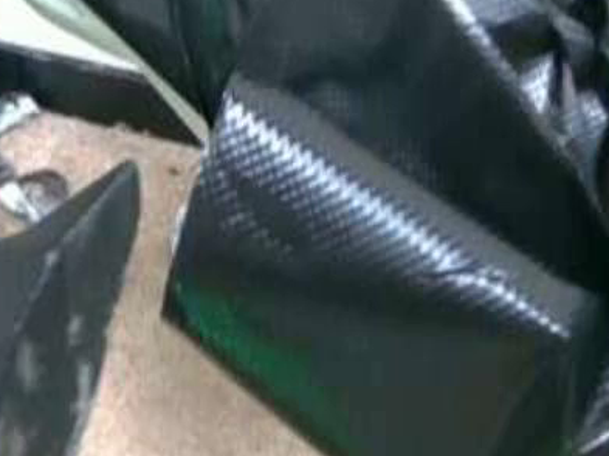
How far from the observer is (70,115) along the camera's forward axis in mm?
773

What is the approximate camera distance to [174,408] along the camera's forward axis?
564mm

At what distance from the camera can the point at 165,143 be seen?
73.0 cm

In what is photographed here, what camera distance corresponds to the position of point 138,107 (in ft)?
2.409

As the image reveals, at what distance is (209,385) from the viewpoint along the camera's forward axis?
573 mm
